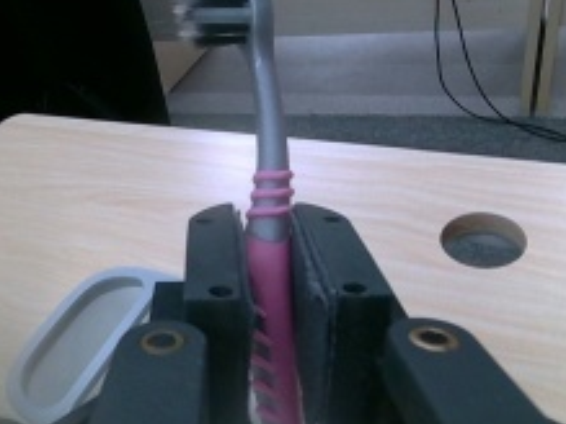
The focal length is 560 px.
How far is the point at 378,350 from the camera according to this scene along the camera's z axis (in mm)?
80

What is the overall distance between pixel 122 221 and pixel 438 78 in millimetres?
1398

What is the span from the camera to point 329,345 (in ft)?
0.260

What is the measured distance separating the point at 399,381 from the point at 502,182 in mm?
371

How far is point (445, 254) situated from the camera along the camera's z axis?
371 mm

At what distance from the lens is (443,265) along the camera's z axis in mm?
365

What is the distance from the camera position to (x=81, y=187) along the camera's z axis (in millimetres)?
508

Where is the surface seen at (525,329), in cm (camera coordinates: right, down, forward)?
(13.1, 6.4, 32.2)

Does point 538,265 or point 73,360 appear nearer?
point 73,360

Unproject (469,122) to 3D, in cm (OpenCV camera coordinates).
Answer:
(49.8, -24.2, 160.1)

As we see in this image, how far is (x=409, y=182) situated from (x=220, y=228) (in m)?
0.348

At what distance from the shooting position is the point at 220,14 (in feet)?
0.357

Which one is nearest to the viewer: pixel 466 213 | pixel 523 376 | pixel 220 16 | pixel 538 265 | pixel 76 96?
pixel 220 16

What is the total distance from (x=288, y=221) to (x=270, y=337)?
21 mm

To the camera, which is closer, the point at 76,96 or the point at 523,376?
the point at 523,376

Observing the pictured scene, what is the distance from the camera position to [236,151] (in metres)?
0.503

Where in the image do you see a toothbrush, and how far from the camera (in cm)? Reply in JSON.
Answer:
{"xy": [272, 298], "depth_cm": 9.6}

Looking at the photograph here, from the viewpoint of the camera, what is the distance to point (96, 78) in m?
1.463
